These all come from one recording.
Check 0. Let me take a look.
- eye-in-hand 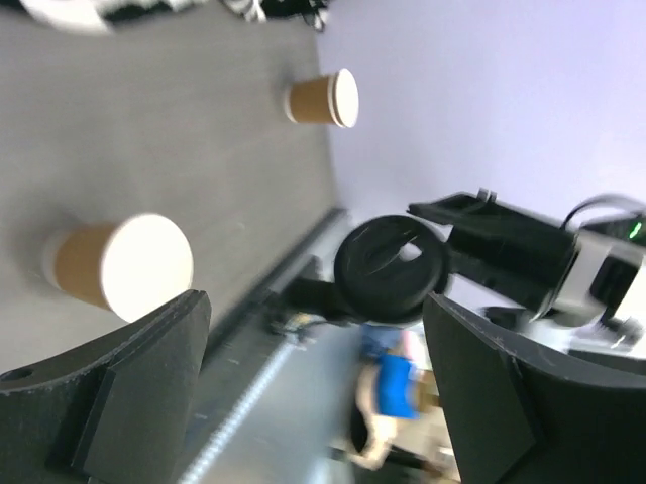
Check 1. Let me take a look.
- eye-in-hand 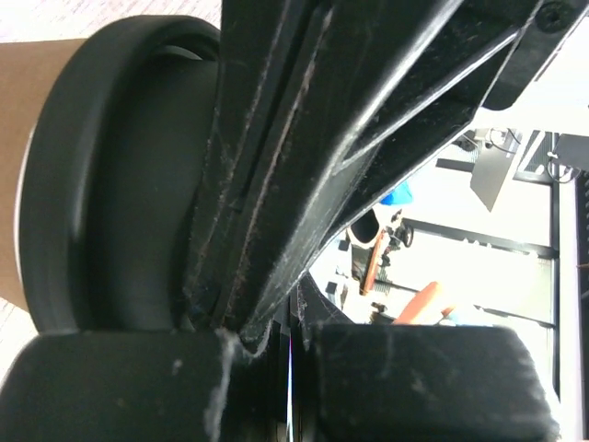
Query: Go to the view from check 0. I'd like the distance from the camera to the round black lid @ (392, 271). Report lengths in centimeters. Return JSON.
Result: {"answer_cm": 30.6}
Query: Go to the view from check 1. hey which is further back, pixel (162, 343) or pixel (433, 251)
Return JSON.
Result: {"answer": "pixel (433, 251)"}
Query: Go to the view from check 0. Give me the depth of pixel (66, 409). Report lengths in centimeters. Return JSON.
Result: {"answer_cm": 5.9}
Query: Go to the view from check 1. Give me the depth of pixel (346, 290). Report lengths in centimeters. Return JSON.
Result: {"answer_cm": 106.1}
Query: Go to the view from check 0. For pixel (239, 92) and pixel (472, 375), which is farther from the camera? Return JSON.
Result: {"answer": "pixel (239, 92)"}
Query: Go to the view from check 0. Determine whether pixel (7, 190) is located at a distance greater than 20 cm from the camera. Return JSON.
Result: {"answer": true}
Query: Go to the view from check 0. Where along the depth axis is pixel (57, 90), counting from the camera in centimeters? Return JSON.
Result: {"answer_cm": 32.9}
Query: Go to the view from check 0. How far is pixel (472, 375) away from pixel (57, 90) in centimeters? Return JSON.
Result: {"answer_cm": 38.6}
